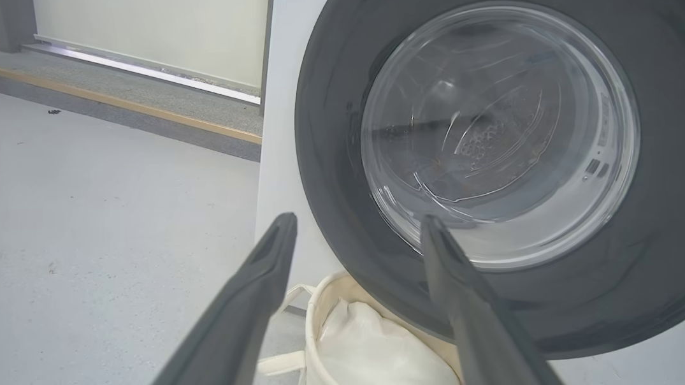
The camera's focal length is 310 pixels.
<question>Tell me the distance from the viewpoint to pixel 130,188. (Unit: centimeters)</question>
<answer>Roughly 104.4 cm.</answer>
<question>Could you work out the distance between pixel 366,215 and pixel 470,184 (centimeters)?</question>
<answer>Roughly 17.5 cm.</answer>
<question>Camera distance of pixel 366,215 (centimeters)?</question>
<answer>Roughly 49.1 cm.</answer>
